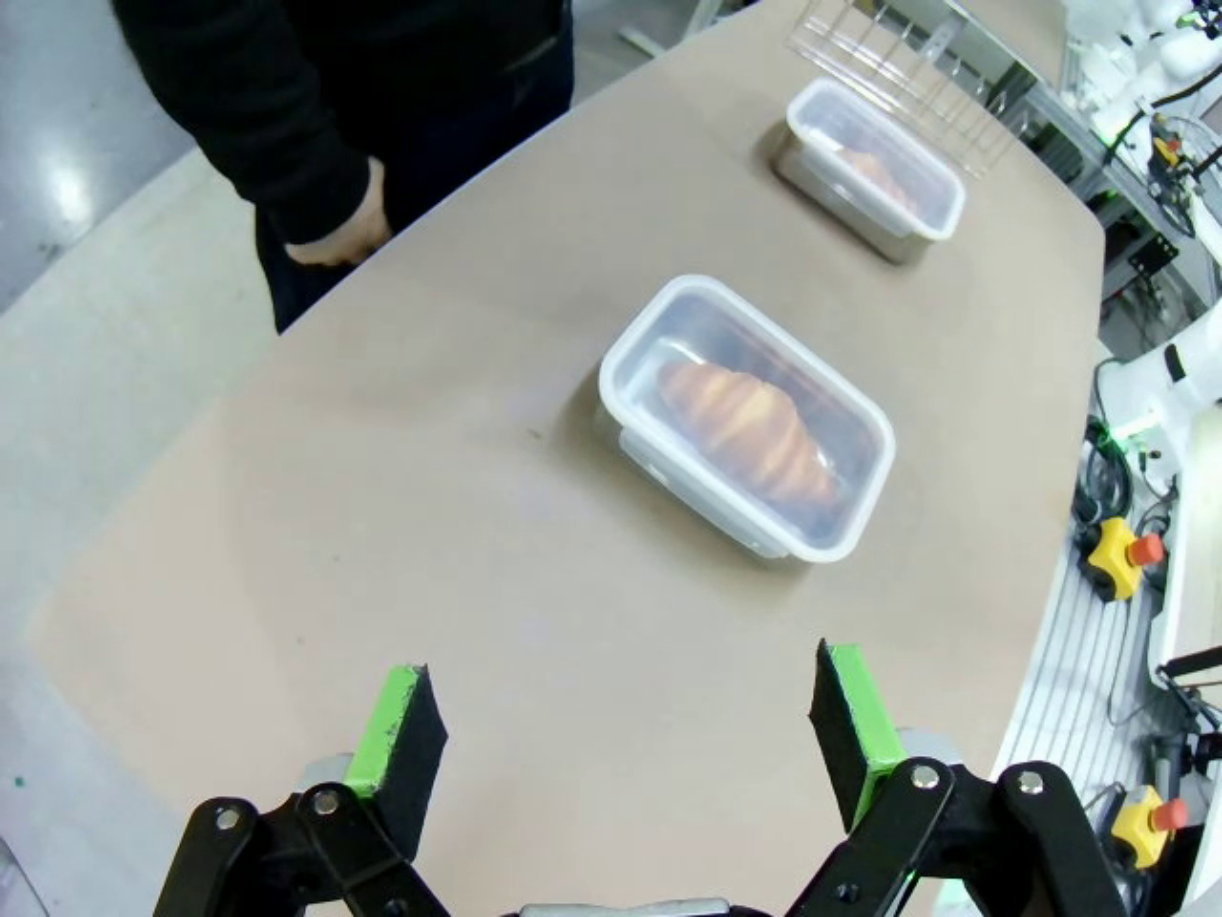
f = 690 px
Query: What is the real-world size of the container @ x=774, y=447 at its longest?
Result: Around 19.1 centimetres
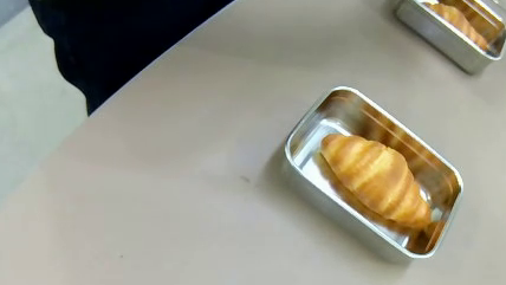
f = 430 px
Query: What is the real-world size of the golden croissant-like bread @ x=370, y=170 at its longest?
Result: Around 12.2 centimetres
